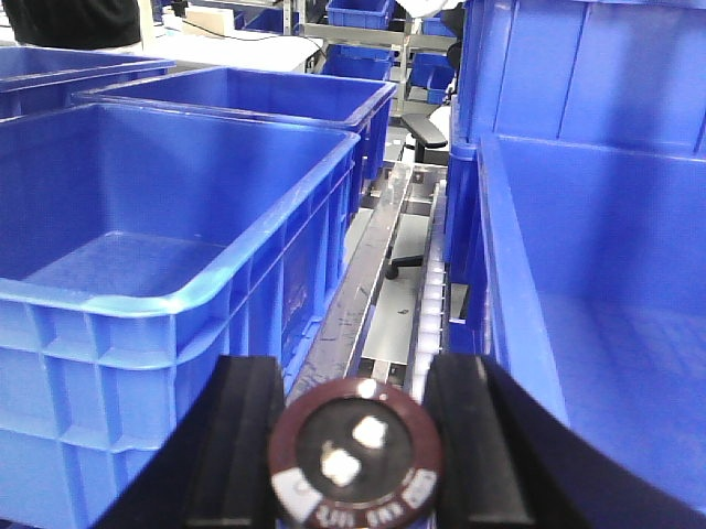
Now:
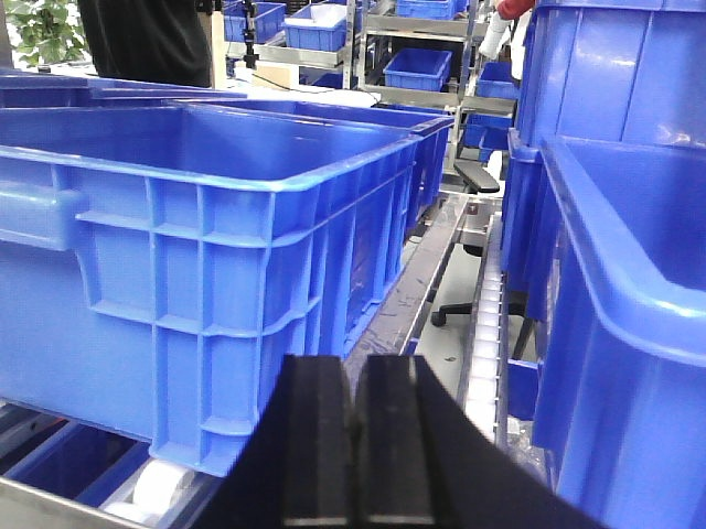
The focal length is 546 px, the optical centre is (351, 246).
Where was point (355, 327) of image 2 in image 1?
[294, 358]
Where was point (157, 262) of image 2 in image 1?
[51, 381]
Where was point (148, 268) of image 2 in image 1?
[44, 384]
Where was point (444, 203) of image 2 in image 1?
[389, 174]
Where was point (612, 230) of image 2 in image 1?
[531, 356]
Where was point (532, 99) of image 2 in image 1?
[470, 87]
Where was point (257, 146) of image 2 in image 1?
[184, 143]
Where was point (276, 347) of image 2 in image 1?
hidden
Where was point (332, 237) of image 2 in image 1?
[255, 302]
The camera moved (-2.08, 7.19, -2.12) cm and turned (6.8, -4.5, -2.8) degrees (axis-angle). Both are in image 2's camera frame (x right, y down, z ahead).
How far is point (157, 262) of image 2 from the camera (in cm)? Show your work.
In image 1: (51, 381)
Lens distortion: small
With the camera's turn undone = (51, 381) rotated by (-6.8, 4.5, 2.8) degrees = (88, 431)
Parallax in y = 431 - 262 = 169 px
Pixels from centre = 431 - 246 = 185 px
Depth = (focal length * move down - pixels from centre * move ahead) / parallax = (546 * 7.19 - 185 * (-2.12)) / 169 = (3925.74 - (-392.2)) / 169 = 4317.94 / 169 = 25.5 cm
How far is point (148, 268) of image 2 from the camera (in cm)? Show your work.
In image 1: (44, 384)
Lens distortion: small
With the camera's turn undone = (44, 384) rotated by (-6.8, 4.5, 2.8) degrees = (81, 434)
Parallax in y = 434 - 268 = 166 px
Pixels from centre = 434 - 246 = 188 px
Depth = (focal length * move down - pixels from centre * move ahead) / parallax = (546 * 7.19 - 188 * (-2.12)) / 166 = (3925.74 - (-398.56)) / 166 = 4324.3 / 166 = 26.1 cm
